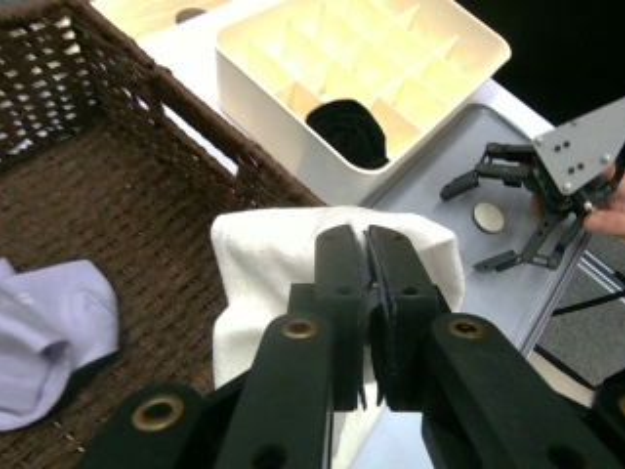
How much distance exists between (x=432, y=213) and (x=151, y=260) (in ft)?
0.89

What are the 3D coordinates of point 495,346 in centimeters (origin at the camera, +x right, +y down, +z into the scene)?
(3.0, 1.8, 6.9)

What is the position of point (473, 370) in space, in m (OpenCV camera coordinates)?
(0.024, 0.020, 0.063)

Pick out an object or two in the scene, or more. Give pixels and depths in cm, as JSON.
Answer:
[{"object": "brown wicker basket", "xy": [24, 88], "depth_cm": 31.4}, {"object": "lavender sock", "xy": [10, 333], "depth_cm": 24.8}, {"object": "white sock", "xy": [270, 256], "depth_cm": 14.3}, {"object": "cream compartment box", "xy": [452, 30], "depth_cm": 50.1}, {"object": "small pale disc", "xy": [489, 217], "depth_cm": 44.3}, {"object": "black sock", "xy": [348, 131], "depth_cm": 35.4}]

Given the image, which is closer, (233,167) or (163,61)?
(233,167)

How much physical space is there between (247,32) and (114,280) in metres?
0.26

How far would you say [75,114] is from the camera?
367 millimetres

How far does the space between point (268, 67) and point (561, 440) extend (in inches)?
16.86

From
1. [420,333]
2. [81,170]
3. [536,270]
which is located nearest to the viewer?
[420,333]

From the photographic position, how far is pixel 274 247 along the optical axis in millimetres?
141

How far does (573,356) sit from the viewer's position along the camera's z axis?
3.880 ft

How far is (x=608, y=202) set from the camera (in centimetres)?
38.0

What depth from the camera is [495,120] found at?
1.715 ft

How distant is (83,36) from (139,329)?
219 millimetres

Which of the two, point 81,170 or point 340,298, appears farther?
point 81,170

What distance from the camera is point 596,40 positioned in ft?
1.96

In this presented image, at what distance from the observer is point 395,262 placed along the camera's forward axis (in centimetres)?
9.1

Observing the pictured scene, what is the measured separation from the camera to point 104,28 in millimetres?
289
